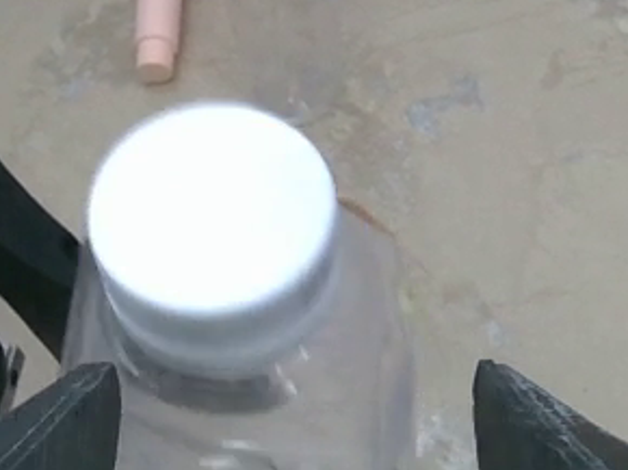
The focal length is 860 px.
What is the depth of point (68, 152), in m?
0.585
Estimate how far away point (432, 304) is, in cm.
51.2
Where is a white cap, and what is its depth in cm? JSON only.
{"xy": [211, 202], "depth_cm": 13.1}
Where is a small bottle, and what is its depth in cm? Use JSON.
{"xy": [234, 293], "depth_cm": 12.5}
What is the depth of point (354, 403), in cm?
17.0
